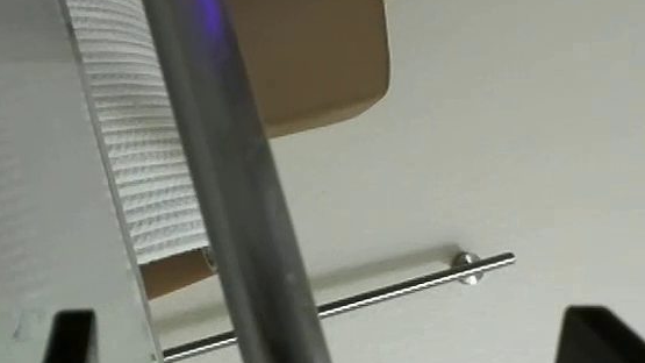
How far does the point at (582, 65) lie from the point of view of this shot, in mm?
1431

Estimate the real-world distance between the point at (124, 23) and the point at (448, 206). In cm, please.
77.7

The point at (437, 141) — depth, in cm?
132.0

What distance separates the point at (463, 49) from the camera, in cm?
136.3

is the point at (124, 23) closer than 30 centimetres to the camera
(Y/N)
N

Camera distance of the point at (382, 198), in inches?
50.1

